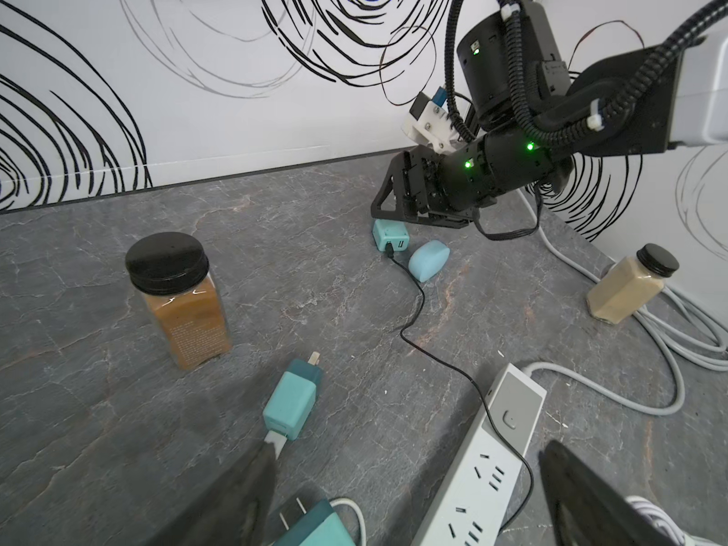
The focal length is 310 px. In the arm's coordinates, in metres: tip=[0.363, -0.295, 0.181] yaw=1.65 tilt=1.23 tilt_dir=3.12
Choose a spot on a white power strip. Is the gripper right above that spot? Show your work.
White power strip: at (464, 518)
Spot straight below the gripper: (343, 518)
Error right in the image ~ 0.083 m
Error up in the image ~ 0.001 m
Image right, in the arm's axes = (cos(yaw), sin(yaw)) = (cos(1.65), sin(1.65)) = (-0.079, 0.997)
Image up, in the arm's axes = (-sin(yaw), cos(yaw)) = (-0.997, -0.079)
Move = error right * image right + error up * image up = 0.083 * (-0.079, 0.997) + 0.001 * (-0.997, -0.079) = (-0.008, 0.083) m
Target = tip + move = (0.363, -0.295) + (-0.008, 0.083) = (0.355, -0.212) m
Distance to move = sqrt((-0.008)**2 + 0.083**2) = 0.083 m
Lined up (within 0.02 m)? 0.083 >= 0.02, so no
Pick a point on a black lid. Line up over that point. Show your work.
Black lid: at (167, 260)
Spot straight below the gripper: (343, 518)
Error right in the image ~ -0.138 m
Error up in the image ~ 0.113 m
Image right, in the arm's axes = (cos(yaw), sin(yaw)) = (cos(1.65), sin(1.65)) = (-0.079, 0.997)
Image up, in the arm's axes = (-sin(yaw), cos(yaw)) = (-0.997, -0.079)
Move = error right * image right + error up * image up = -0.138 * (-0.079, 0.997) + 0.113 * (-0.997, -0.079) = (-0.102, -0.147) m
Target = tip + move = (0.363, -0.295) + (-0.102, -0.147) = (0.261, -0.442) m
Distance to move = sqrt((-0.102)**2 + (-0.147)**2) = 0.179 m
Lined up to begin with (within 0.02 m)? 0.179 >= 0.02, so no
